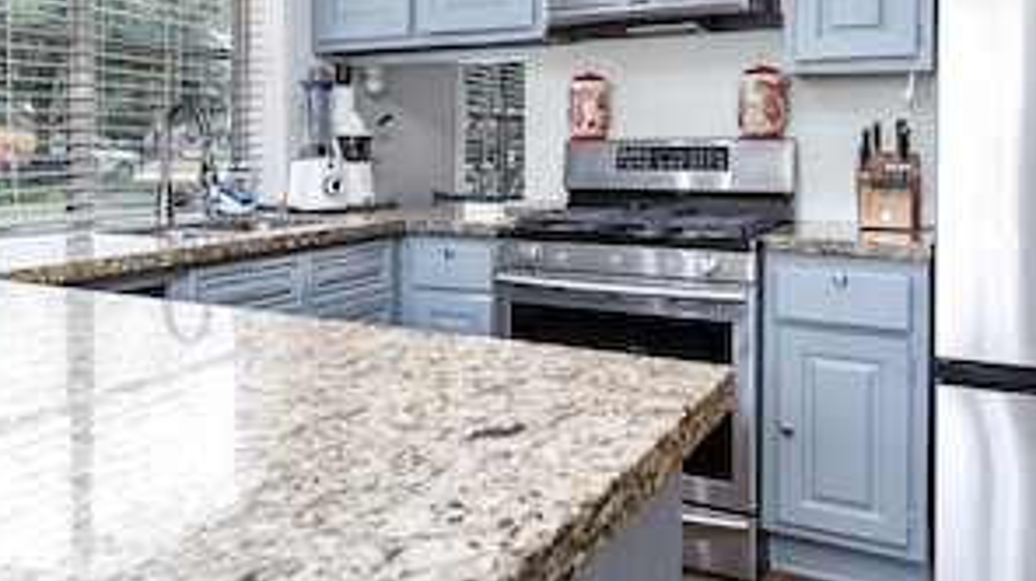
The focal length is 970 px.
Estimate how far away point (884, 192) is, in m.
2.762
